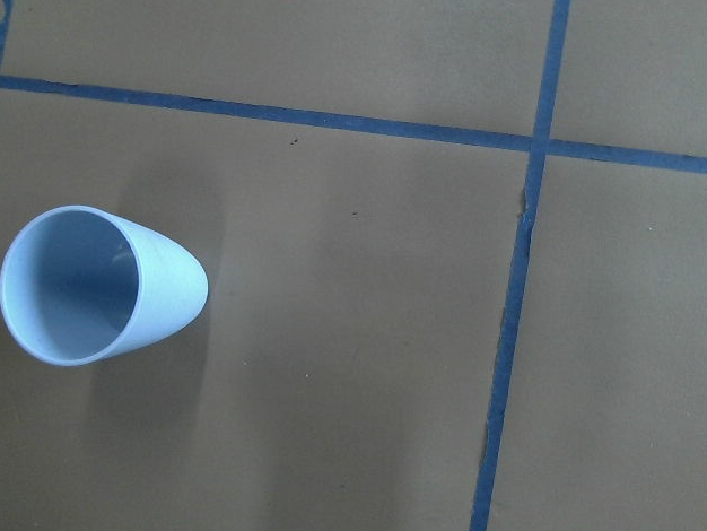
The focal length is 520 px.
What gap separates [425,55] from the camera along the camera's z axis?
1.130 ft

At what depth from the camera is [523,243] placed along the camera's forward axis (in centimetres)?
32.8

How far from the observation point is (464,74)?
340mm

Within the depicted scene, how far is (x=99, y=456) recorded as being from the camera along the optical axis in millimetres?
358

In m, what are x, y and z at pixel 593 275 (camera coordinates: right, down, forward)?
(0.148, 0.006, 0.321)

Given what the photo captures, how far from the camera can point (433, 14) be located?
34.5cm

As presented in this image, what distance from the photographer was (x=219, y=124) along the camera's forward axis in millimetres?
361

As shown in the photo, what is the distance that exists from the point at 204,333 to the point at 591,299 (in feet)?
0.819

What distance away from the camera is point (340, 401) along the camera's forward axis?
338mm

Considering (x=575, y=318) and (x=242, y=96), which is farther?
(x=242, y=96)

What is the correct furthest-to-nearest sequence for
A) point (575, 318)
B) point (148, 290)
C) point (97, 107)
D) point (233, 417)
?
point (97, 107) > point (233, 417) > point (575, 318) > point (148, 290)

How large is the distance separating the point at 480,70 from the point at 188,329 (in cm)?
25.9

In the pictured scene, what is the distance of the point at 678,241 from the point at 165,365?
337 millimetres

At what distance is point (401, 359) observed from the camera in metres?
0.334

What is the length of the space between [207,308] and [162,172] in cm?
10.1

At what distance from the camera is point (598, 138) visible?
326 millimetres

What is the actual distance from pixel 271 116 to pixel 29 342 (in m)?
0.200

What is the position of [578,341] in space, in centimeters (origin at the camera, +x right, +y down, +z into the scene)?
(13.8, 4.7, 32.0)

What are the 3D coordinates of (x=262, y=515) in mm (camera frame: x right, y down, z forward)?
(-59, 163, 341)

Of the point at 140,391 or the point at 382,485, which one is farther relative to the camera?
the point at 140,391

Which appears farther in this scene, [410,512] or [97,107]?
[97,107]

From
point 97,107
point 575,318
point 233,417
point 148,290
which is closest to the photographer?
point 148,290

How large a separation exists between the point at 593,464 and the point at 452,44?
0.913 feet
